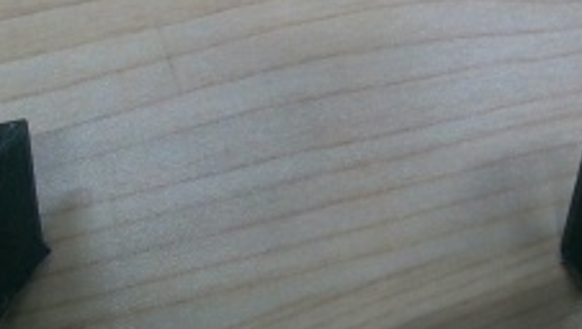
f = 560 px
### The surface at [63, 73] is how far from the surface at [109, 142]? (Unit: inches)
0.7in

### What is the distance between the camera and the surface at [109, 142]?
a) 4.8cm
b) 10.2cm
b)

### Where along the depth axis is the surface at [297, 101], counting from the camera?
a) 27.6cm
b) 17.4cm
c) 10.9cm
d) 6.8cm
c)

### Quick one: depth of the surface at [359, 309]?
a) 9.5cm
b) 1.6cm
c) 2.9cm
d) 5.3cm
a)

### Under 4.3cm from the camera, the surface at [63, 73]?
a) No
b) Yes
a)

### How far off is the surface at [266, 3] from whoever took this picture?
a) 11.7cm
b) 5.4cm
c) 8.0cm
a)

